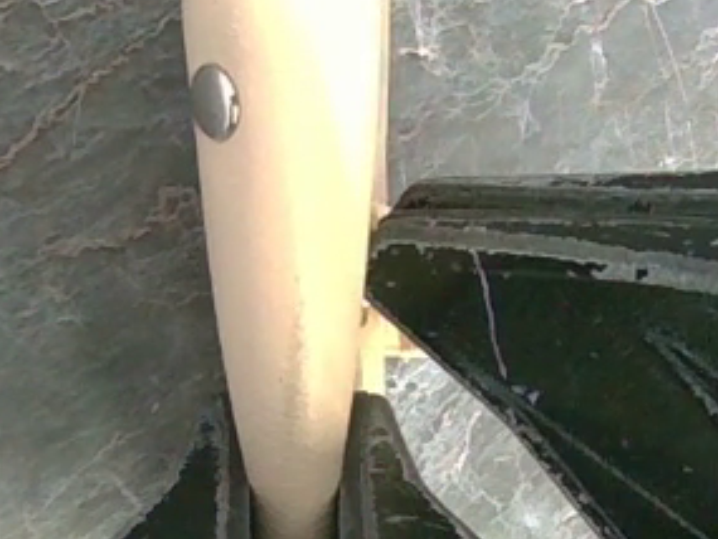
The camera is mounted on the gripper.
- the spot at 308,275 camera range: 0.100 metres
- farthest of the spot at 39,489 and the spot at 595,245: the spot at 39,489
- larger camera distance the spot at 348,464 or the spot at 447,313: the spot at 447,313
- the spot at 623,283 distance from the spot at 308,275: 0.039 metres
